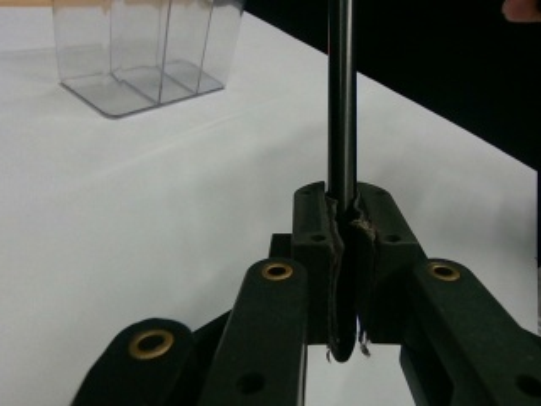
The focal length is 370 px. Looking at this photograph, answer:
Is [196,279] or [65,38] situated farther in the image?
[65,38]

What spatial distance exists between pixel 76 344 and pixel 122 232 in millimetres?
62

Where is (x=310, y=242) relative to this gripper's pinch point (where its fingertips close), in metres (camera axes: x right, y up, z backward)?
(-0.012, -0.001, 0.035)

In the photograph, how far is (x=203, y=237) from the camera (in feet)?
0.689

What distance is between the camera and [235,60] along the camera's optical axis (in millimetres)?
415

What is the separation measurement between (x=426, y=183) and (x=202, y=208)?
21.1cm

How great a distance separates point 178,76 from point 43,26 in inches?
5.99

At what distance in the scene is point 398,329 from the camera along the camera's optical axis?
0.078 metres

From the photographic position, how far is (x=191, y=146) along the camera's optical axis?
27.2 cm

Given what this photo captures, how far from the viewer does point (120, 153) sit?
245mm

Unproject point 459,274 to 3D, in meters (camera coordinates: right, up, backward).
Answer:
(0.036, -0.014, -0.067)

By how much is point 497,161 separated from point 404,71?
0.820ft

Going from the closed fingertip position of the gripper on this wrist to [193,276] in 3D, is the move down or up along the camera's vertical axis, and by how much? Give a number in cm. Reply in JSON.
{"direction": "down", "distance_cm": 3.0}

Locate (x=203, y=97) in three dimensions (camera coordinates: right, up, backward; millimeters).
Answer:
(-58, 93, -331)

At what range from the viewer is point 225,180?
25.3 cm

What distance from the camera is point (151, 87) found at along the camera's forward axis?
28.0 centimetres

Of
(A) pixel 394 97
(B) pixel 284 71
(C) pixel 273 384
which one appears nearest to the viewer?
(C) pixel 273 384

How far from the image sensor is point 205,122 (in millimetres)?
300

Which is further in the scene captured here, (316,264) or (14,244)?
(14,244)

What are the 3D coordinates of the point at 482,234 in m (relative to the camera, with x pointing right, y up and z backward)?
(0.176, -0.026, -0.289)

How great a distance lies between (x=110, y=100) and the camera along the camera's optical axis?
270mm

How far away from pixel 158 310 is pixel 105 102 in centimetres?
17.0

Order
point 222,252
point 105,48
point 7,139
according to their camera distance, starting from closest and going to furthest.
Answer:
1. point 222,252
2. point 7,139
3. point 105,48

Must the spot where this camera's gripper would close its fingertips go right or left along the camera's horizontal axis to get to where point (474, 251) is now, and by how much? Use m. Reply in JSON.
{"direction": "right", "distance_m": 0.137}

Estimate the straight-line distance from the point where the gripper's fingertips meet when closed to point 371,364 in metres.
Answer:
0.101

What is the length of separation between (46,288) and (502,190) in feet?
1.286
